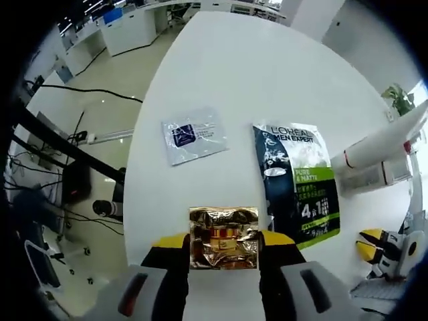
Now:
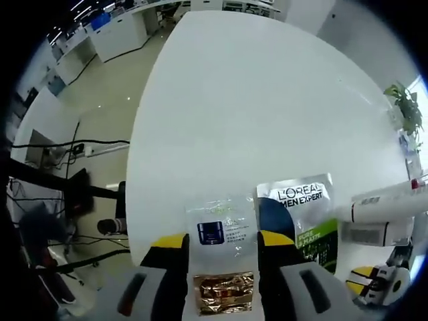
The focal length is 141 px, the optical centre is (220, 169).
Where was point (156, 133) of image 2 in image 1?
[171, 83]
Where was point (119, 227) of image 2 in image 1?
[114, 211]
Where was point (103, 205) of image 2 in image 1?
[101, 189]
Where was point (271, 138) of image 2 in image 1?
[263, 93]
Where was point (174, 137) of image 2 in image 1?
[185, 85]
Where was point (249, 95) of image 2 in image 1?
[246, 67]
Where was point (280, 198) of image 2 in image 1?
[273, 131]
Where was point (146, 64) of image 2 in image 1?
[153, 61]
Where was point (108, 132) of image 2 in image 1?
[112, 121]
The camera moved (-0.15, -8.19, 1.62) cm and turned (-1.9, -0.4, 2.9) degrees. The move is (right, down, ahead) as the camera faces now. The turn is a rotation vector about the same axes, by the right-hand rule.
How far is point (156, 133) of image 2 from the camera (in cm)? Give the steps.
Same point in image 1: (171, 83)
Lens distortion: too large to triangulate
Estimated depth ≈ 14.5 cm
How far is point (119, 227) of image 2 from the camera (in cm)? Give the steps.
Same point in image 1: (114, 211)
Lens distortion: too large to triangulate
Estimated depth ≈ 55.4 cm
